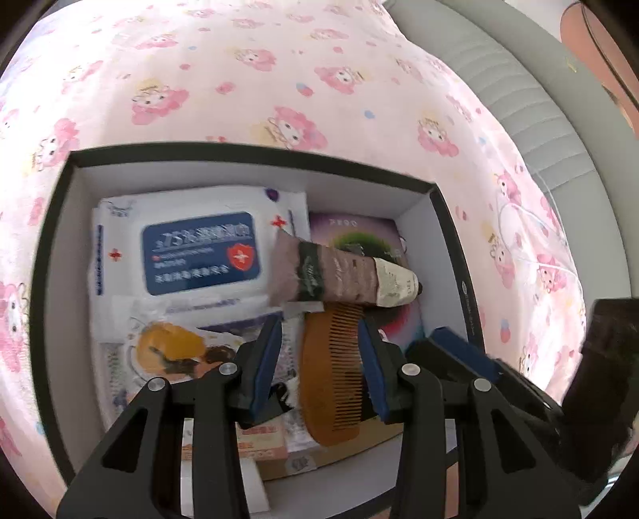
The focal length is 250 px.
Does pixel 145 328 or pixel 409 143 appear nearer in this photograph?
pixel 145 328

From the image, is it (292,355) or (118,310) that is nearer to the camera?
(118,310)

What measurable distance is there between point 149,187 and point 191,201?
0.03 m

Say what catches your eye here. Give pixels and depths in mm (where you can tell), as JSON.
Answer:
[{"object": "orange-printed sachet", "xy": [172, 351], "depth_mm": 122}, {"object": "wooden comb", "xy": [331, 371], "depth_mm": 159}, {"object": "dark purple packet", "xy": [359, 236], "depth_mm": 224}, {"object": "black-rimmed box", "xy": [248, 153], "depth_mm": 137}, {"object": "white cable", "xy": [499, 221]}, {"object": "grey padded headboard", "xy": [519, 100]}]

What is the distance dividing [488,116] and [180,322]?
2.210ft

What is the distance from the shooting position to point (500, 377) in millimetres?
118

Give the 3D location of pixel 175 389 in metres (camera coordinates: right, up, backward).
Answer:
(-0.054, -0.047, -0.073)

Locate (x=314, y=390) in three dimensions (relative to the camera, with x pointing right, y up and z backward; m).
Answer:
(-0.002, -0.085, -0.149)

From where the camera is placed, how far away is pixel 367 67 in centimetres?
33.7

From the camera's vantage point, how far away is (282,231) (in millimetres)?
157

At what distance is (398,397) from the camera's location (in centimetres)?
6.9

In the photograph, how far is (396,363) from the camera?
0.08 m

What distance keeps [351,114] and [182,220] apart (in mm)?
276

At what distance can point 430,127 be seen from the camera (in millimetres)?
325

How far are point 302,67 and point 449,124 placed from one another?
277 mm

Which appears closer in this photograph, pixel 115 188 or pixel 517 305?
pixel 115 188

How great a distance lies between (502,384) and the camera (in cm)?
11.6

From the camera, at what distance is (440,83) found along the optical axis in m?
0.40
